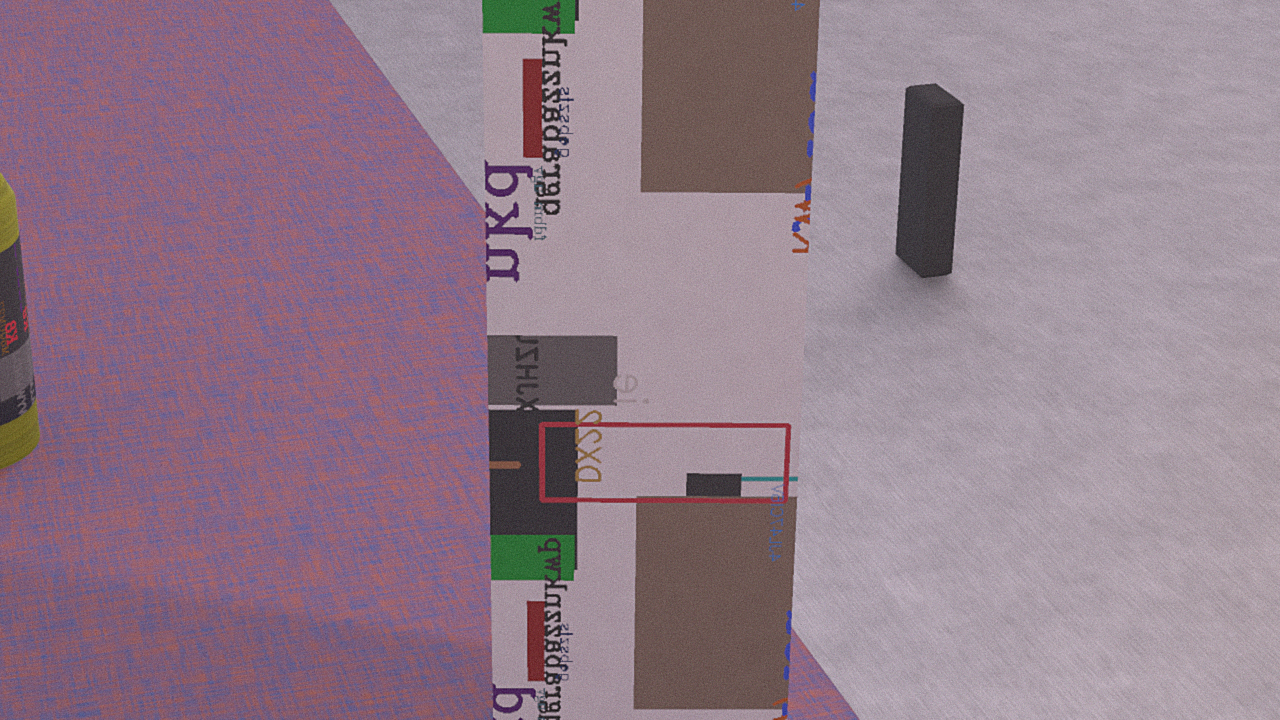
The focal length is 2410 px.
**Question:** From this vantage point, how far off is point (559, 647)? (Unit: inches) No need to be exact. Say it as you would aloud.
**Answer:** seventeen inches

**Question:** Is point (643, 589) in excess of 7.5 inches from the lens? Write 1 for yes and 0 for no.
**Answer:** 1

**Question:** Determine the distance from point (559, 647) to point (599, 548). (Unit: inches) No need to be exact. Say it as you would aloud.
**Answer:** one inch

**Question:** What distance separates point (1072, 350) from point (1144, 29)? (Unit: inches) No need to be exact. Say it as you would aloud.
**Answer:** forty-eight inches

